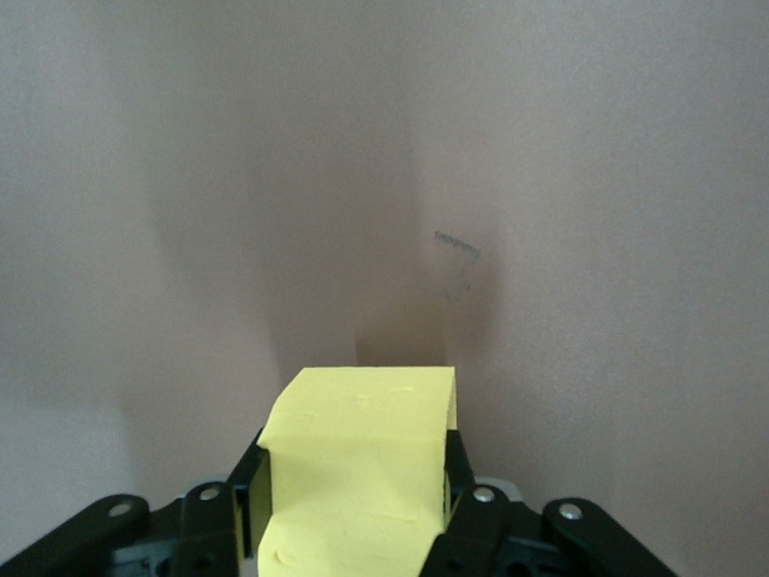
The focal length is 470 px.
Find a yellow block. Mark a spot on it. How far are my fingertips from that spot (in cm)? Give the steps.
Where the fingertips would meet: pixel (359, 469), depth ~ 16.4 cm
Yellow block: pixel (353, 438), depth ~ 13.8 cm
Forward = object depth - fingertip depth = 13.8 - 16.4 = -2.6 cm
Right of the fingertips ~ 0.0 cm
Down from the fingertips ~ -2.0 cm
Distance = sqrt(forward**2 + right**2 + down**2) = sqrt((-2.6)**2 + 0.0**2 + (-2.0)**2) = 3.3 cm
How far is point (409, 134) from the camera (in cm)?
18.6
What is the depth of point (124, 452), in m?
0.24
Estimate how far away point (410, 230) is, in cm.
19.2
